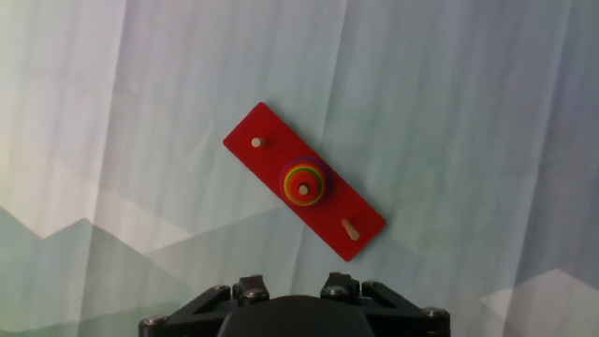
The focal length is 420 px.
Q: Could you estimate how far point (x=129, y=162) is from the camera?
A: About 43.7cm.
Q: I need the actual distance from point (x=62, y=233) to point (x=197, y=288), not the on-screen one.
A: About 15.1cm.
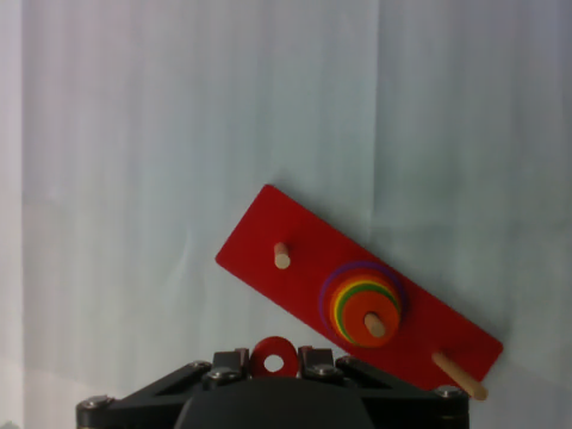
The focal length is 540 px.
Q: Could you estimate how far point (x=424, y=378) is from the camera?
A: About 33.7cm.
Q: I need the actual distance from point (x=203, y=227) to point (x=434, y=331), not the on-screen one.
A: About 15.8cm.
